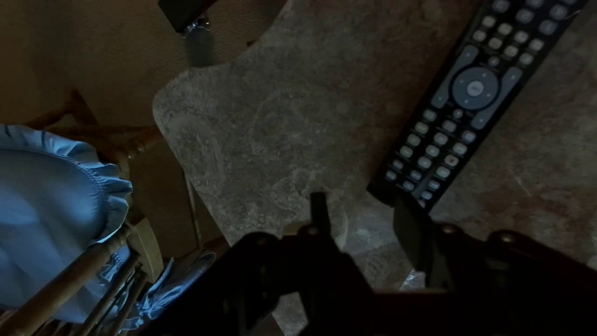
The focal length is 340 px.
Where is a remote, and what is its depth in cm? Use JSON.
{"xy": [454, 122], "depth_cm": 22.0}
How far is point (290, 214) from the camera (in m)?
0.309
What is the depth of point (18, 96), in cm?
106.2
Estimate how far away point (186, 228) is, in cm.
96.6
